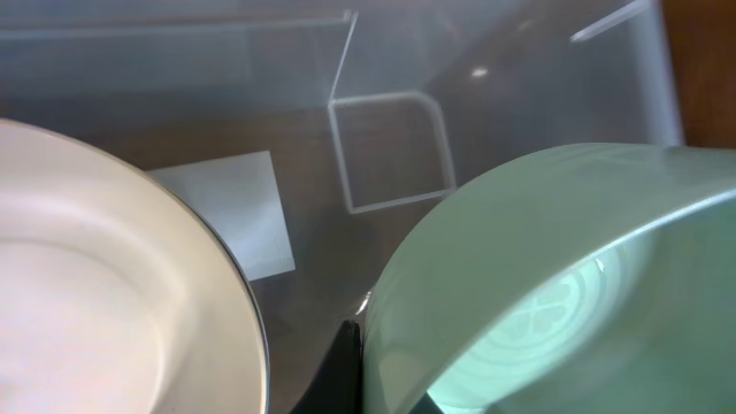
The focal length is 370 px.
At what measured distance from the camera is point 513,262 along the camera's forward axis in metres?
0.06

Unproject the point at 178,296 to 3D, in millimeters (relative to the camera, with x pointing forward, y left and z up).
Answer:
(177, 91, -42)

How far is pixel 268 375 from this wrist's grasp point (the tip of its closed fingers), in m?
0.08

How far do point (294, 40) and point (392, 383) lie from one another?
156 millimetres

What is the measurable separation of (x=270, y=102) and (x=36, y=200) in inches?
4.75

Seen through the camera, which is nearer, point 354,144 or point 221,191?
point 221,191

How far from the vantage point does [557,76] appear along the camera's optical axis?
29.5cm

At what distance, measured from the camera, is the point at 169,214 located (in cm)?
15.1

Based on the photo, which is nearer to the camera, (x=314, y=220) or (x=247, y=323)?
(x=247, y=323)

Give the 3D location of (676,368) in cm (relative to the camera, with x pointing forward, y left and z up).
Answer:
(11.5, -9.6, -5.0)

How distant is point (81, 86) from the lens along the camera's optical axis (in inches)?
7.22

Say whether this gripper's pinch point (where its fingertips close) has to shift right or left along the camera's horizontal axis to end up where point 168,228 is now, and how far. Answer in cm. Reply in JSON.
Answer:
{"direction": "left", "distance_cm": 8.4}

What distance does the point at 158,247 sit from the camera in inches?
6.57

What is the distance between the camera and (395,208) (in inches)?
9.72

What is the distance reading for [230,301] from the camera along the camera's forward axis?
158 millimetres

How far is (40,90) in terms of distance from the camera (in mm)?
180

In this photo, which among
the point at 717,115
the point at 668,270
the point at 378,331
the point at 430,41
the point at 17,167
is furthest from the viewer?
the point at 717,115

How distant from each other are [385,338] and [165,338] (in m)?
0.15

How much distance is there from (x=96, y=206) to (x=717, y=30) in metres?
0.52

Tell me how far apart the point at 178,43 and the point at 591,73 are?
30.7cm

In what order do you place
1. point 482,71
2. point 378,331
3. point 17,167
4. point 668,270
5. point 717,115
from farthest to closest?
point 717,115 > point 482,71 > point 17,167 > point 668,270 > point 378,331

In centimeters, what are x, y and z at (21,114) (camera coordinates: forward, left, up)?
(18.6, 17.5, 4.7)

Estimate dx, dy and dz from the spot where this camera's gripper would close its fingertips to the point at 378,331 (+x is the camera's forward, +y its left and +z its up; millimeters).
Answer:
(-18, -3, 8)

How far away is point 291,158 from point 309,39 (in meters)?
0.08

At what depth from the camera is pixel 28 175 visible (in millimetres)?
144

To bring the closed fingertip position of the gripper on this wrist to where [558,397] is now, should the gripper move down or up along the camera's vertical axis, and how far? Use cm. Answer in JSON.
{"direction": "down", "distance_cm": 3.0}
